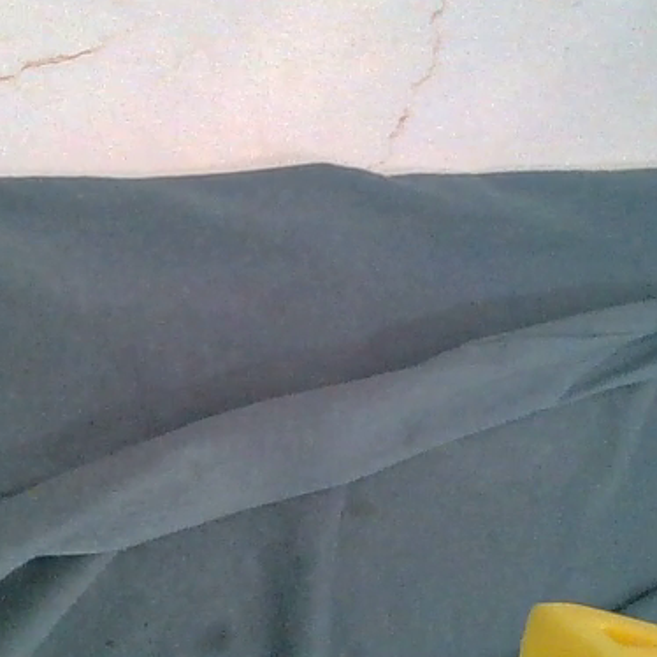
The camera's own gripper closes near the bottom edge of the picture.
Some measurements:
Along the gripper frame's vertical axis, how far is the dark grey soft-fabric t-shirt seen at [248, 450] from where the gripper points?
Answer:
down: 3.2 cm
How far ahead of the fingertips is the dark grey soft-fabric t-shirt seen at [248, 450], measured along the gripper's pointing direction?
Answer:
10.3 cm
